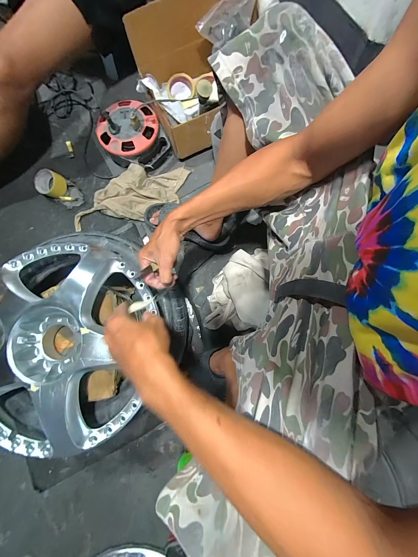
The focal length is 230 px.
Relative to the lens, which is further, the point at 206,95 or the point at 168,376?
the point at 206,95

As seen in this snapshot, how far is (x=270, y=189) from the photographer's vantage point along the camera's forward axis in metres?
0.365

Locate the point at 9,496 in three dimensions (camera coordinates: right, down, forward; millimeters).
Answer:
(-556, 610, 631)

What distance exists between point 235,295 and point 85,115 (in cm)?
90.6

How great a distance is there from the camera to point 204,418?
20.5 centimetres

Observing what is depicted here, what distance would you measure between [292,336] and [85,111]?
1.089 metres

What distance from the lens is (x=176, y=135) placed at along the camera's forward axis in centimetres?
70.8

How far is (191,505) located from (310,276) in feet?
1.024

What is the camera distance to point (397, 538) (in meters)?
0.147

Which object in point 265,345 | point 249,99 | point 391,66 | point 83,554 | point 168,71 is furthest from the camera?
point 168,71

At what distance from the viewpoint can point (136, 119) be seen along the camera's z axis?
0.724 meters

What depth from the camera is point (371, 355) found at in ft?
0.693

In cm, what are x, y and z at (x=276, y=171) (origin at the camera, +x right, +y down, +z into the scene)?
(10.4, -16.4, 34.6)

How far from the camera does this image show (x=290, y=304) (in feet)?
1.008

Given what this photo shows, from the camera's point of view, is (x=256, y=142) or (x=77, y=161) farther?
(x=77, y=161)

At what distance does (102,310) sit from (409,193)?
547 millimetres

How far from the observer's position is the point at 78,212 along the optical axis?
0.795m

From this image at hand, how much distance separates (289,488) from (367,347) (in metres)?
0.136

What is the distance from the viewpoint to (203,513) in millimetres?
249

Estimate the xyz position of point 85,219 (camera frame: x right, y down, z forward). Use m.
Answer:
(-0.425, -0.203, 0.781)

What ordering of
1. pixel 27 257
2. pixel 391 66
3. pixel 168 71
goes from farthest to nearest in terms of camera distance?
pixel 168 71, pixel 27 257, pixel 391 66

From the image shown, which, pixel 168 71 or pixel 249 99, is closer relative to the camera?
pixel 249 99

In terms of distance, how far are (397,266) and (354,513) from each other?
18.2cm
